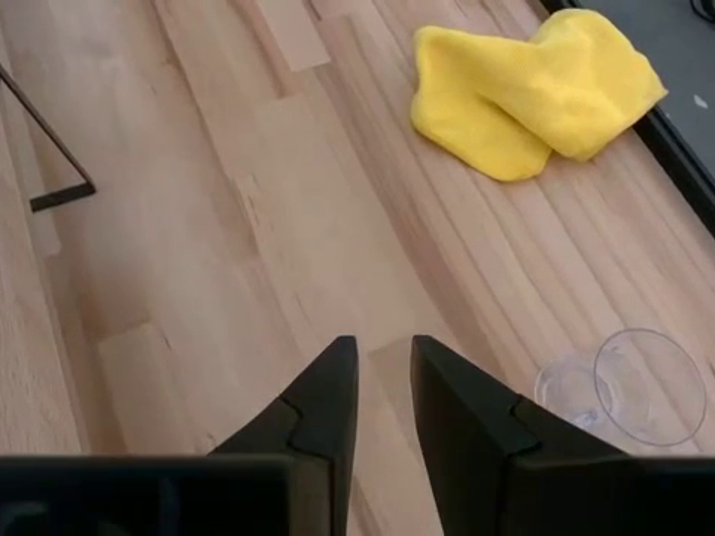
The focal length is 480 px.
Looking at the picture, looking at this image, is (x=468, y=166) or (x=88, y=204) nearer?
(x=88, y=204)

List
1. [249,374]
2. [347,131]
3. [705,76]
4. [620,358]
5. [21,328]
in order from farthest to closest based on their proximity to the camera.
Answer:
1. [705,76]
2. [347,131]
3. [620,358]
4. [249,374]
5. [21,328]

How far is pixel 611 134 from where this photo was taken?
43.4 cm

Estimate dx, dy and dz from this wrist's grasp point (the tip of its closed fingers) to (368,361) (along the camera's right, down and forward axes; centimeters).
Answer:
(0.1, 5.1, 25.6)

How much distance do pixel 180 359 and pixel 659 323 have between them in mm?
387

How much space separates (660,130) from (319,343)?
38.5 centimetres

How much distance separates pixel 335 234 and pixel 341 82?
0.524 feet

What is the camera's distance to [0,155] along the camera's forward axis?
0.231 meters

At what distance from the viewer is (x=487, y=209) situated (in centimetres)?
42.8

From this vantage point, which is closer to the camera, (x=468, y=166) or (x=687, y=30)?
(x=468, y=166)

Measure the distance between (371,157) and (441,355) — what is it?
356 millimetres

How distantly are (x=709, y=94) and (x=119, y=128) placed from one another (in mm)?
1988

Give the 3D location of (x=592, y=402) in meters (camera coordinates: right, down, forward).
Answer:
(0.182, 0.104, 0.377)

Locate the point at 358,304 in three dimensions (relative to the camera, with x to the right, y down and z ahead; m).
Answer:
(0.000, 0.029, 0.381)

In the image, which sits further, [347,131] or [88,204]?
[347,131]

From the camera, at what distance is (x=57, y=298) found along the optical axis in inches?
13.90

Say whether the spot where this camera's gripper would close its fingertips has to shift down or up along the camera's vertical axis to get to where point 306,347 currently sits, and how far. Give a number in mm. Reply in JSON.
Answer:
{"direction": "down", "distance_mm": 41}

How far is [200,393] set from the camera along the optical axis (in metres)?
0.342

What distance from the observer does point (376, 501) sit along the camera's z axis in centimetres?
33.2

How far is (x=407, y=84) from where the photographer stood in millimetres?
468

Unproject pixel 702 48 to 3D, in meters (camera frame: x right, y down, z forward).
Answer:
(1.257, -0.801, 1.785)

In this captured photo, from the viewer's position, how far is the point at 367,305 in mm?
381

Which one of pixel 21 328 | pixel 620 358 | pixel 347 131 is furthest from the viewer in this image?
pixel 347 131

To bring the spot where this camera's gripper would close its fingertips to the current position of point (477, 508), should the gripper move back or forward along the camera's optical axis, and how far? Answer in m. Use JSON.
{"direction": "back", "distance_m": 0.037}

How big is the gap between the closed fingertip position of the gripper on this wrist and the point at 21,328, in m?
0.180

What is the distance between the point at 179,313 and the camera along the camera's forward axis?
360mm

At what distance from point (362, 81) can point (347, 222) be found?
0.501 feet
